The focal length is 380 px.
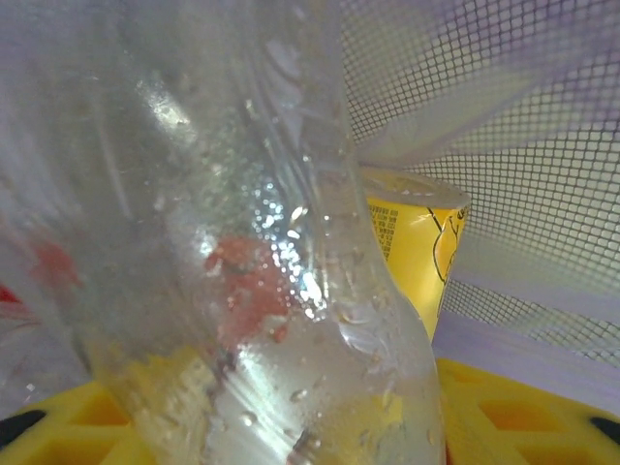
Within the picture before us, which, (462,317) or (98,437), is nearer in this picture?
(98,437)

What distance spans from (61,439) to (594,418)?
87 mm

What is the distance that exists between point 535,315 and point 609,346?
67mm

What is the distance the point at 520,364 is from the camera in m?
0.324

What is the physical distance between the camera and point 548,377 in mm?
322

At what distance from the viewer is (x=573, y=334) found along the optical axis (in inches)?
13.18

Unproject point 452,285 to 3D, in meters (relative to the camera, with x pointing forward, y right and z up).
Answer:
(0.344, 0.129, -0.048)

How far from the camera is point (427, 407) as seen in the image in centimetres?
6.6

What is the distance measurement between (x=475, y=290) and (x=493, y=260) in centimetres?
3.5

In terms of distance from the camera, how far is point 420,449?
0.058 metres

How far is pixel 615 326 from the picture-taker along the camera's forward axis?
328 millimetres

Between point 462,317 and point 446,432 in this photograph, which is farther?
point 462,317

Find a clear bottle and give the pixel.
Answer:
[242,291]

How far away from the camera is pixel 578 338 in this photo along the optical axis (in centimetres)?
33.4

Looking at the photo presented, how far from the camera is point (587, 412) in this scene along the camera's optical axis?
6.6 centimetres

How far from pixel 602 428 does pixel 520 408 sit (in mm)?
12

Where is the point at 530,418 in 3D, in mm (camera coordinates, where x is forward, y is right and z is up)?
(68, 40, -34)

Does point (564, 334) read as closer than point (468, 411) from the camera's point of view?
No
